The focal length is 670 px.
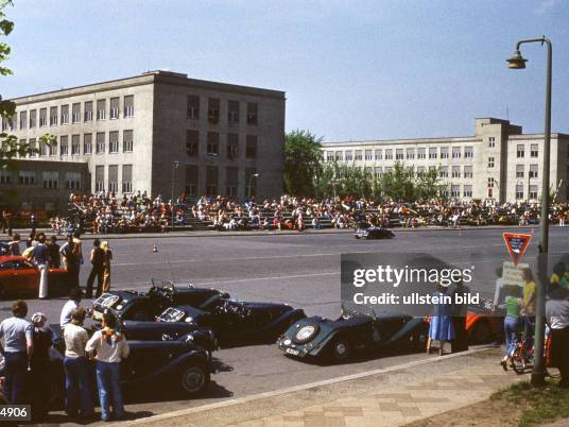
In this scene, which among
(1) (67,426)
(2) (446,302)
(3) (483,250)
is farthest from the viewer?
(3) (483,250)

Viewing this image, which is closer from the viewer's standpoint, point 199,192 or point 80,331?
point 80,331

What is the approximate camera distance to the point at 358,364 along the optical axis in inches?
562

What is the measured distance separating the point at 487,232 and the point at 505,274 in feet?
178

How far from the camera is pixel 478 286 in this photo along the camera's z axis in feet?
85.6

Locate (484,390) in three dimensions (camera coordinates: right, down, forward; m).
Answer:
(3.54, 3.12, 11.93)

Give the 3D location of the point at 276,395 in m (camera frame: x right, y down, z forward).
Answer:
(-0.14, 3.09, 11.45)

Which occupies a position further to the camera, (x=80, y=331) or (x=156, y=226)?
(x=156, y=226)

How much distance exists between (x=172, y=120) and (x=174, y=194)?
22.9 ft

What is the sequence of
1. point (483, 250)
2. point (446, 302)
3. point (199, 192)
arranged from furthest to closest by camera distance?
point (199, 192), point (483, 250), point (446, 302)

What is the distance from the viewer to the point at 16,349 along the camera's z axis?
33.8 ft

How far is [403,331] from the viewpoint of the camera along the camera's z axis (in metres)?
15.3

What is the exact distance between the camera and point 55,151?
74171 millimetres

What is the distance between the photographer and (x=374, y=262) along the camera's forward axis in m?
32.2

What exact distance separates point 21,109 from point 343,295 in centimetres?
6337

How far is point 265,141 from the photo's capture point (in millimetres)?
71182

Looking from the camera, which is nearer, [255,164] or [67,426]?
[67,426]

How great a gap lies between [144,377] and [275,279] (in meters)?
14.7

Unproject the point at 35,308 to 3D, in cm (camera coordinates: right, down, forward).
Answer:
(-696, 266, 1884)

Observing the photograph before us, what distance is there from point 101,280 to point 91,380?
35.1ft

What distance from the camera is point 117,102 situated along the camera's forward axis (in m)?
65.4

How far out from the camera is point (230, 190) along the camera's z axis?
68.9 meters

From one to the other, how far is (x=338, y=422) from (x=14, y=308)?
5.27 meters
